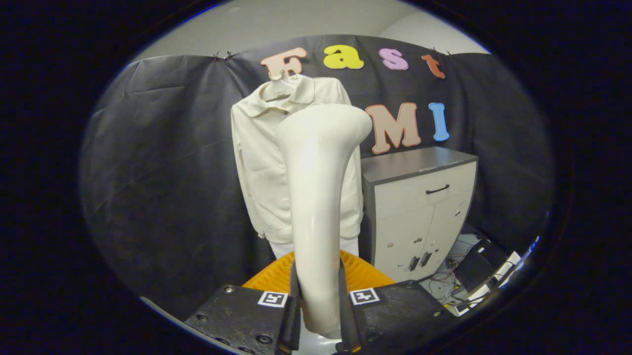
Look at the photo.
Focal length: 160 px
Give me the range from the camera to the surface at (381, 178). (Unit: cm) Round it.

It's about 48 centimetres away.

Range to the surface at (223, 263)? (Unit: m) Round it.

0.53 metres or so.

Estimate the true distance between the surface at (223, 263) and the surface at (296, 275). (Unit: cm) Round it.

Looks like 68 centimetres.

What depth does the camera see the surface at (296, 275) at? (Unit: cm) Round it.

The surface at (296, 275) sits about 10 centimetres away.

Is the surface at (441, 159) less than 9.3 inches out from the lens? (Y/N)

N

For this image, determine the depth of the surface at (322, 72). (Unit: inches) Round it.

26 inches, roughly.

